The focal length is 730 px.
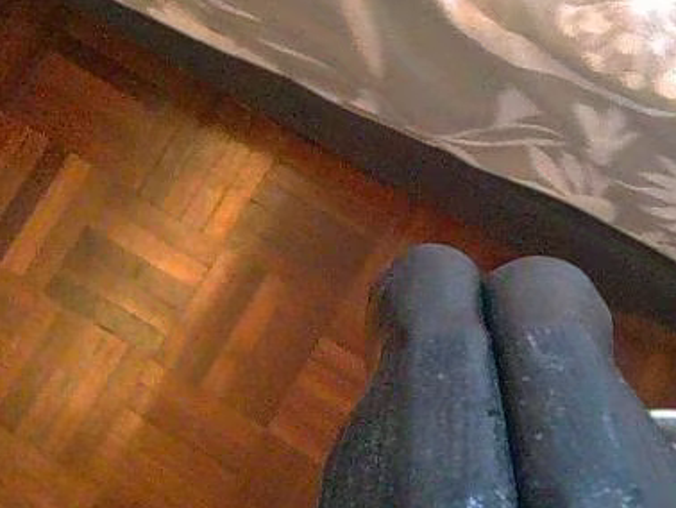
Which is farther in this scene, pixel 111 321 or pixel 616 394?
pixel 111 321

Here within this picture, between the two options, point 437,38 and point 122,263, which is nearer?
point 437,38

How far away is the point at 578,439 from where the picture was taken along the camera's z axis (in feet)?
0.19

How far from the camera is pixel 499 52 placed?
29.9cm

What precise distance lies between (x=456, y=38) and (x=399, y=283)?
9.40 inches

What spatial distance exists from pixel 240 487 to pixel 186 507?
0.06 metres

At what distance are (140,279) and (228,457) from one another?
0.647 ft

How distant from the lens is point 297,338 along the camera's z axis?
28.42 inches

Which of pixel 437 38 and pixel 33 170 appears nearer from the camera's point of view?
pixel 437 38

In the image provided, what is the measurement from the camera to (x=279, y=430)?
719mm

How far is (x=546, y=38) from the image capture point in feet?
0.94

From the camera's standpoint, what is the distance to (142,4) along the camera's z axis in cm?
47.5

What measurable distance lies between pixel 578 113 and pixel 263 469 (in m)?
0.53

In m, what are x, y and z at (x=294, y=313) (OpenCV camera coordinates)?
(-0.043, 0.060, 0.724)

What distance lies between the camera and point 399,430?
0.206 ft

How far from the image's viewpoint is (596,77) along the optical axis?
11.23 inches

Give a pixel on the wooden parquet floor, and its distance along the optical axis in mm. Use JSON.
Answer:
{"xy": [67, 362], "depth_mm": 760}

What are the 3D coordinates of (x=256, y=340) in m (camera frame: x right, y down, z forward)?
(-0.080, 0.086, 0.729)
